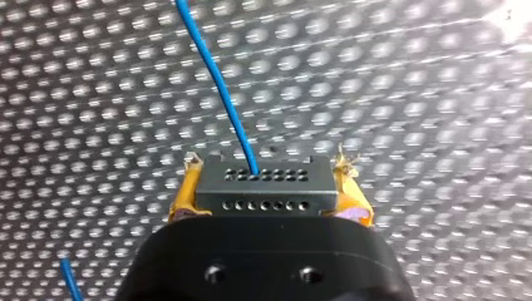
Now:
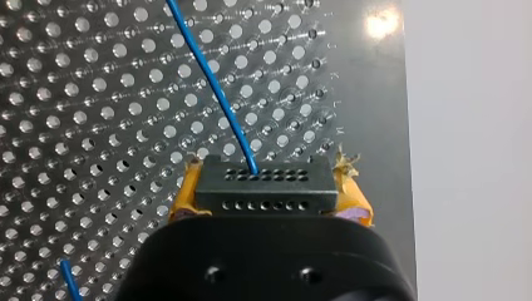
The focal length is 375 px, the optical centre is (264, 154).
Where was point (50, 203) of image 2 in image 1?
hidden
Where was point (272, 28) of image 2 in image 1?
out of view
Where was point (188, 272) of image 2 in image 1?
on the gripper
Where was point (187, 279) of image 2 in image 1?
on the gripper
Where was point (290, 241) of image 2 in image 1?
on the gripper
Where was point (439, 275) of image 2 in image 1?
out of view
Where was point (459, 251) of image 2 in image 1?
out of view
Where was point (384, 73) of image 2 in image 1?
out of view
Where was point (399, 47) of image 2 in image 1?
out of view
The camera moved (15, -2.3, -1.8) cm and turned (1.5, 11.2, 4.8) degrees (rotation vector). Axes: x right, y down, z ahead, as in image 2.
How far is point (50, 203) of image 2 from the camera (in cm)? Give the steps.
Same point in image 1: hidden, so can't triangulate
Depth by eye ≈ 28.9 cm
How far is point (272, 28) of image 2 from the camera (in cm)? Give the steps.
Same point in image 1: out of view, so can't triangulate
Depth by eye ≈ 25.5 cm
